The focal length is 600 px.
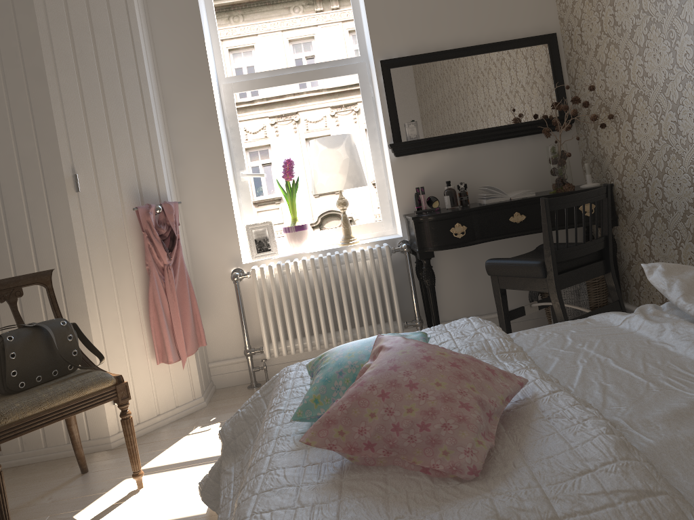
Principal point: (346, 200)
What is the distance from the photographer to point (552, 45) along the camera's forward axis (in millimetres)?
3534

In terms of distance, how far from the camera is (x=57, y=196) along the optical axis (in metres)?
2.80

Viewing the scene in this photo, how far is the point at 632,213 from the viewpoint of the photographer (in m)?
3.06

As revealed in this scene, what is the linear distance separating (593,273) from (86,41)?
8.71ft

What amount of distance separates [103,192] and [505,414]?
232 cm

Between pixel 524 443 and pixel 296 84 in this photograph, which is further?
pixel 296 84

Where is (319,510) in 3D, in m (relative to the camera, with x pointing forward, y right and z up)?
(1.00, -0.05, -0.52)

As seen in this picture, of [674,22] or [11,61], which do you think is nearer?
[674,22]

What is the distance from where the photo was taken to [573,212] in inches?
123

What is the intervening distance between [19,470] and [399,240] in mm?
2209

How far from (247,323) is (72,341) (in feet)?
4.05

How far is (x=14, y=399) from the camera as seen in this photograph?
213cm

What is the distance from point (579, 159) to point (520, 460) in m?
2.83

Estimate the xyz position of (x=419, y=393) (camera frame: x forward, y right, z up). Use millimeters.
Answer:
(1134, 138, -368)

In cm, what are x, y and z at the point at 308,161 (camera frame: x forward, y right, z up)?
(375, -24, 24)

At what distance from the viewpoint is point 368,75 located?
3771 millimetres

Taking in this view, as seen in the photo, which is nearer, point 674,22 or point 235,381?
point 674,22

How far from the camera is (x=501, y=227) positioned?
10.4 ft

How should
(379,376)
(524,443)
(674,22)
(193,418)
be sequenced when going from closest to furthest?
(524,443)
(379,376)
(674,22)
(193,418)

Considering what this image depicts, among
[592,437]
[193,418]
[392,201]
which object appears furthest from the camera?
[392,201]

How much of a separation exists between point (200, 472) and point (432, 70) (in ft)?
7.94

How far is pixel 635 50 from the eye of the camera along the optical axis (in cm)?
279

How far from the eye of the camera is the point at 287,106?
3739 mm
